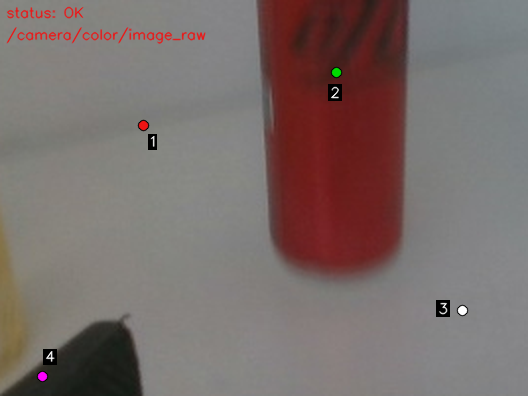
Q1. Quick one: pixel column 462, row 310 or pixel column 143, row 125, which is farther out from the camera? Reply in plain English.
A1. Pixel column 143, row 125, I'd say.

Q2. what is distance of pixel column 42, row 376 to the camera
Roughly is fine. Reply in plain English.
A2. It's 10 centimeters away.

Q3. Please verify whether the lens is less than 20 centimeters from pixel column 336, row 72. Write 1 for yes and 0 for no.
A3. 0

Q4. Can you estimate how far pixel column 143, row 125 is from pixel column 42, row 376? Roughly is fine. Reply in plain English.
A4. Estimated: 42 centimeters.

